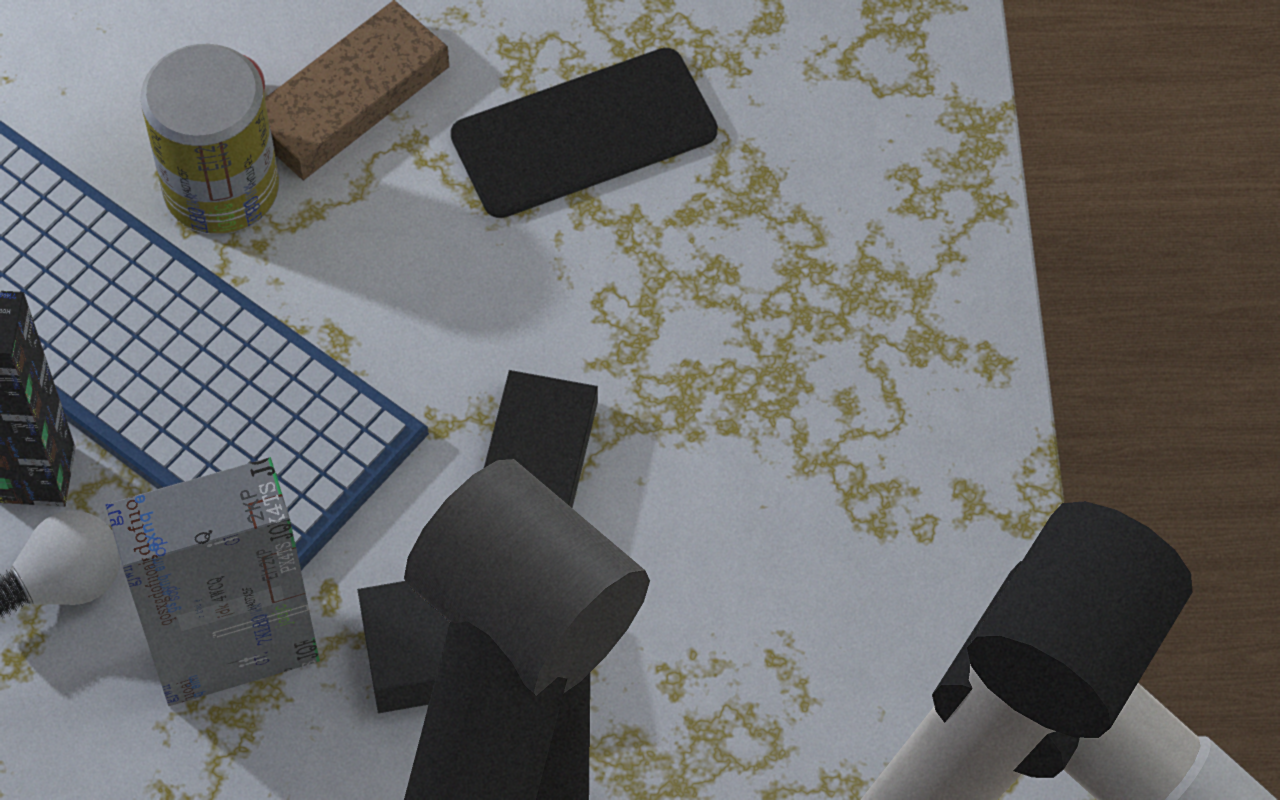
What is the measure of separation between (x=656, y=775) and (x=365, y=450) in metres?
0.27

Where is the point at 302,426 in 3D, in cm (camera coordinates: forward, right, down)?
(183.4, -20.4, 1.6)

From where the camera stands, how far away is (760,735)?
175.8 centimetres

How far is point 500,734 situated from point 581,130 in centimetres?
85.3

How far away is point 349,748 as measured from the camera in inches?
68.97

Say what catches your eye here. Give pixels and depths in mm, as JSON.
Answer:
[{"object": "can", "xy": [210, 138], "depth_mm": 1824}, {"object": "phone", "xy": [583, 132], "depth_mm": 1948}]

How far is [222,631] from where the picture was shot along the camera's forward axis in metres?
1.70

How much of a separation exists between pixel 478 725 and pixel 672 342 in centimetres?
75.4

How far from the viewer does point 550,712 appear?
116.2 cm

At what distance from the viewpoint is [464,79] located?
1977mm

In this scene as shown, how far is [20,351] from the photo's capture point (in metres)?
1.68

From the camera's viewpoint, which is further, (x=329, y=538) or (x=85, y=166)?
(x=85, y=166)

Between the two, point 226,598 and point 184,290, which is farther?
point 184,290

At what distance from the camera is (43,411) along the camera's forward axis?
1.75 m

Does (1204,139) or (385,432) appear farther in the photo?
(1204,139)

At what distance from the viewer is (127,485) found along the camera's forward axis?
1.83m

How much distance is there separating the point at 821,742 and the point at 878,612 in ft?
0.30

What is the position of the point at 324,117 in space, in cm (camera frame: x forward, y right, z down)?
(193.2, -20.1, -18.0)
